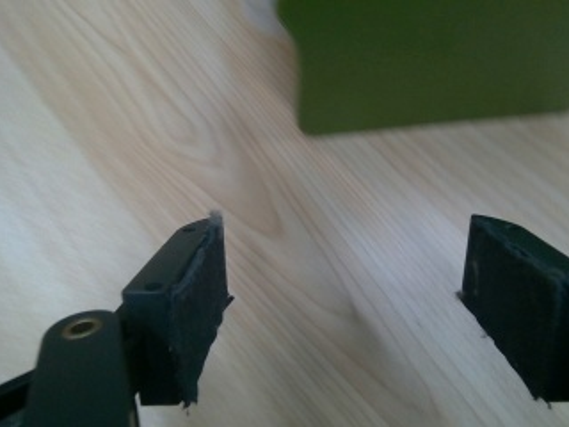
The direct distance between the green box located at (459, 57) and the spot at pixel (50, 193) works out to 148 millimetres.
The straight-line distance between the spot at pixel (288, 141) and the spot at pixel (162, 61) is 65 millimetres.
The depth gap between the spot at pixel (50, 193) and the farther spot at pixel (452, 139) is 23 millimetres.
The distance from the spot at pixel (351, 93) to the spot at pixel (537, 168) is 95 millimetres.
